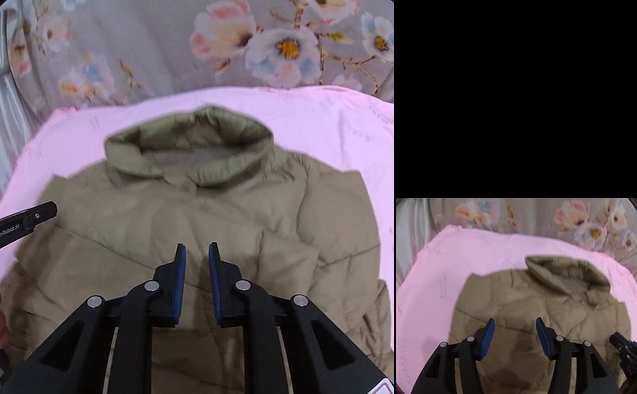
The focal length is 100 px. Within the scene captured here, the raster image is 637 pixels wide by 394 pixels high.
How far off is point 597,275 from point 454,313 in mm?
373

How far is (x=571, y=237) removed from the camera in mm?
416

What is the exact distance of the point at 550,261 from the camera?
0.24 meters

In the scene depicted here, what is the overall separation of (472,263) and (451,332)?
233mm

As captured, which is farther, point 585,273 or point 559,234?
point 559,234

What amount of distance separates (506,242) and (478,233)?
171 millimetres

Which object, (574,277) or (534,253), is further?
(534,253)

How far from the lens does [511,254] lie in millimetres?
346

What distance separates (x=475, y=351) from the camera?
0.07 m

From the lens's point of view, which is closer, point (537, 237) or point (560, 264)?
point (560, 264)

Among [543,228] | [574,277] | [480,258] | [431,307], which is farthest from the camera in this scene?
[543,228]

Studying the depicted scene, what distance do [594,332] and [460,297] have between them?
312 millimetres

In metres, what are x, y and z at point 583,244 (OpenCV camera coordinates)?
(0.396, -0.302, 0.420)

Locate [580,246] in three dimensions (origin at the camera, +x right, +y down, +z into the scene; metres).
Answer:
(0.384, -0.292, 0.445)

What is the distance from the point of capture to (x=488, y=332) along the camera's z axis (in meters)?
0.09

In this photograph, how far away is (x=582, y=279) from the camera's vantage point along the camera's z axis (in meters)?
0.26

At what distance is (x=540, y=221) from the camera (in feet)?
1.23

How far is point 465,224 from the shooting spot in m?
0.41

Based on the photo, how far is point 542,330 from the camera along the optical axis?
9.2cm

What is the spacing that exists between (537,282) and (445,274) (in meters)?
0.29

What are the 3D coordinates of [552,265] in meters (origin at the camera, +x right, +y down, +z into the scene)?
(0.098, -0.082, 0.245)

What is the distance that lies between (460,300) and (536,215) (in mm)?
479

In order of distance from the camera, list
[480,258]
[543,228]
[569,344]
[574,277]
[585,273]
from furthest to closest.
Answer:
[543,228] > [480,258] > [574,277] > [585,273] > [569,344]
